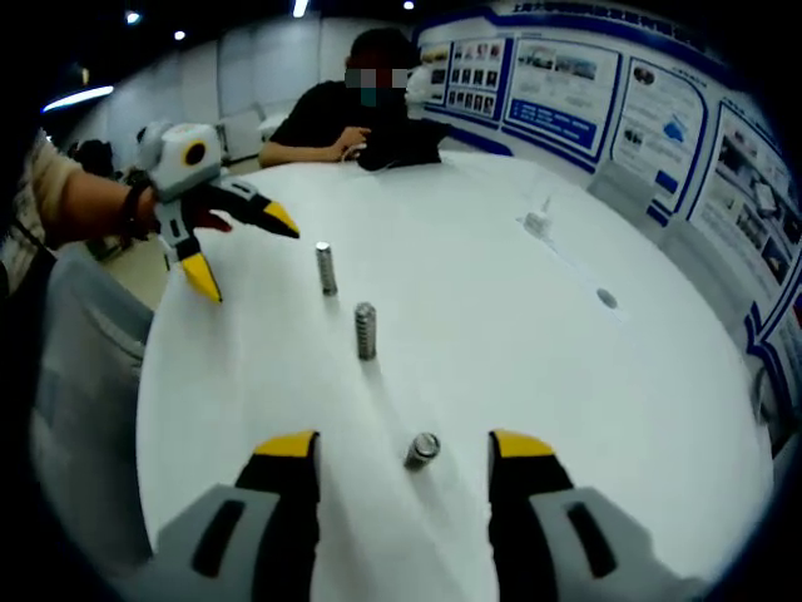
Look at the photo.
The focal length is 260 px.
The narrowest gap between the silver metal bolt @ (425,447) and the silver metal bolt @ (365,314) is 0.084 m.
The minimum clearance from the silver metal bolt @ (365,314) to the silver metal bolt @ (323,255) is 0.076 m.
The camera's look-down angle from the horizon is 45°.
